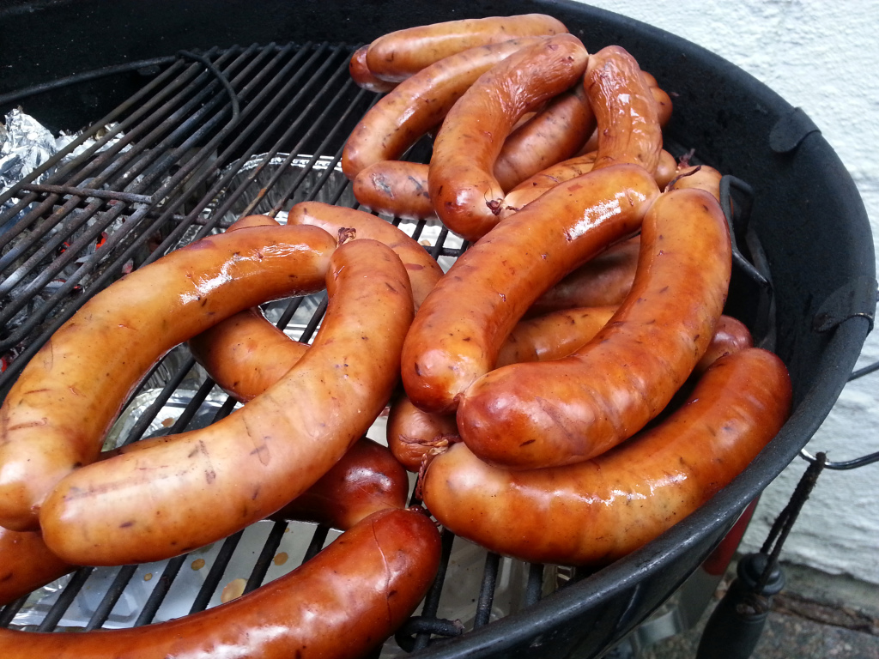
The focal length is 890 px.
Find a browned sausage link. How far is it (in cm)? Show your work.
Position in the image: (251, 436)
Edges: (76, 562), (411, 306)
Size in the image = √((411 - 76)² + (562 - 306)²) = 422 px
Physical size ≈ 13.5 cm
Distance = focal length · physical size / size in the image = 890 · 13.5 / 422 = 28.5 cm
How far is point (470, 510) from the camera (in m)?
0.295
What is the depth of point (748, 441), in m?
0.320
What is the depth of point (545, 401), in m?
0.281
